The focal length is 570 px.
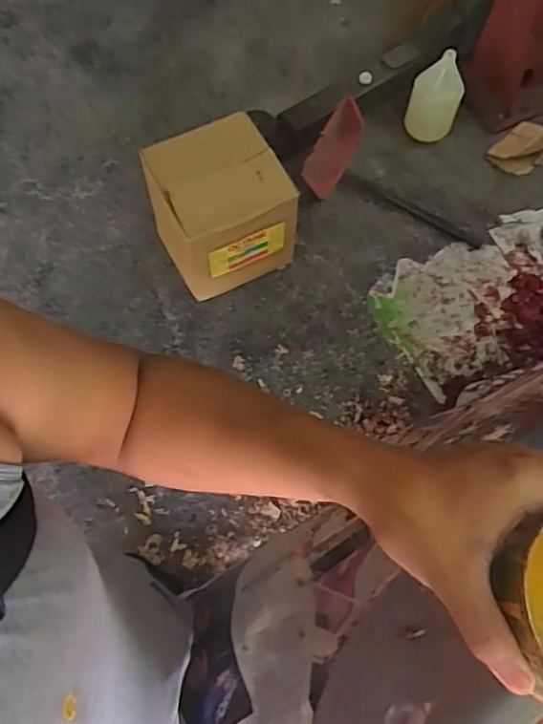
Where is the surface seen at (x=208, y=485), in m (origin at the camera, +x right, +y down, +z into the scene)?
(-0.047, 0.093, 0.427)

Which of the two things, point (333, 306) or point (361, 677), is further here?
point (333, 306)

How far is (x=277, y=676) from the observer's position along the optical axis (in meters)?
0.556

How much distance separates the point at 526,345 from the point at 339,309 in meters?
0.533

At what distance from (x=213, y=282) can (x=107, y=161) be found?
2.059 feet

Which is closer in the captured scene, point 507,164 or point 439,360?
point 439,360

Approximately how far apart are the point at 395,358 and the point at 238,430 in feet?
4.192

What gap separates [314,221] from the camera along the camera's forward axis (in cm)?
179.3

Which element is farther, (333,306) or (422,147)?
(422,147)

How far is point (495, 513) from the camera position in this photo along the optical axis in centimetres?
29.6

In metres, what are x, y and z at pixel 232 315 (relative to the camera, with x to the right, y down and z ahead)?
(-0.114, -0.137, 1.673)

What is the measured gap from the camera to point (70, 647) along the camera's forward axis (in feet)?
1.032

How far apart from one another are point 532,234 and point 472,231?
182 millimetres

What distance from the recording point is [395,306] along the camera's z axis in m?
1.665

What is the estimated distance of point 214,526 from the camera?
1.431 metres

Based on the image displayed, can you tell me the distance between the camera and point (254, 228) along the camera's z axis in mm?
1475

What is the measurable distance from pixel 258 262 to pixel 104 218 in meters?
0.542

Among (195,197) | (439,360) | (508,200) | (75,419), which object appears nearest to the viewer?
(75,419)

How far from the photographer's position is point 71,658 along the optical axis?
1.036 feet

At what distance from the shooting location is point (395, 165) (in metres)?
1.812

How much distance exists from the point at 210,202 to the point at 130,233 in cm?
45.1

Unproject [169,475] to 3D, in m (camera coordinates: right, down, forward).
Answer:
(-0.077, 0.086, 0.430)

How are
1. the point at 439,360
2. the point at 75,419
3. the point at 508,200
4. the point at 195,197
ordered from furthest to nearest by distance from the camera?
the point at 508,200 > the point at 439,360 > the point at 195,197 > the point at 75,419
